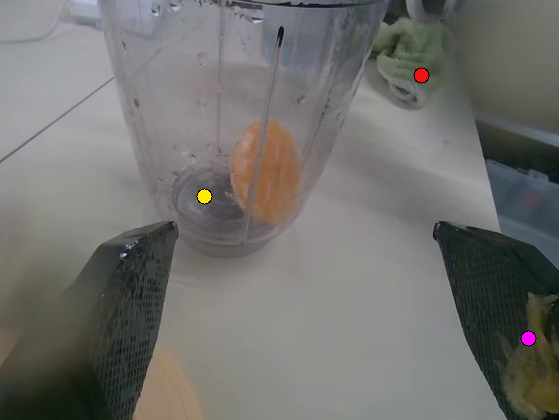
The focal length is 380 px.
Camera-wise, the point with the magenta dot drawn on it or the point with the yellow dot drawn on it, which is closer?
The point with the magenta dot drawn on it is closer to the camera.
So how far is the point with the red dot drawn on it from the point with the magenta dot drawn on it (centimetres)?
About 42.8 centimetres, straight-line.
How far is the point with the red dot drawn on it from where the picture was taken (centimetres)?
I'd say 43.5 centimetres.
